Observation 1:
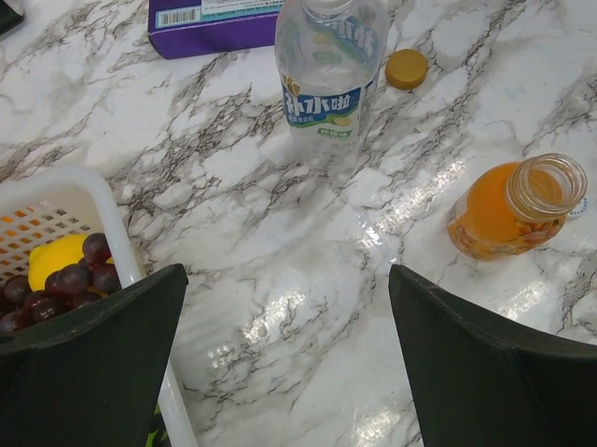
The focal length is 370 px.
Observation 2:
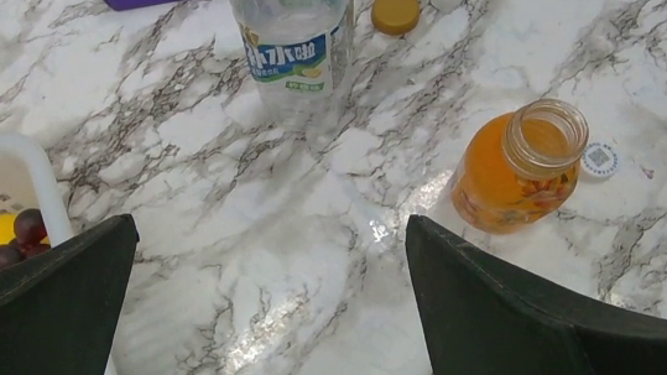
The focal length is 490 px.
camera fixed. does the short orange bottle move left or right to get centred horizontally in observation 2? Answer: left
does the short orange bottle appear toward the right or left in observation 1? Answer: right
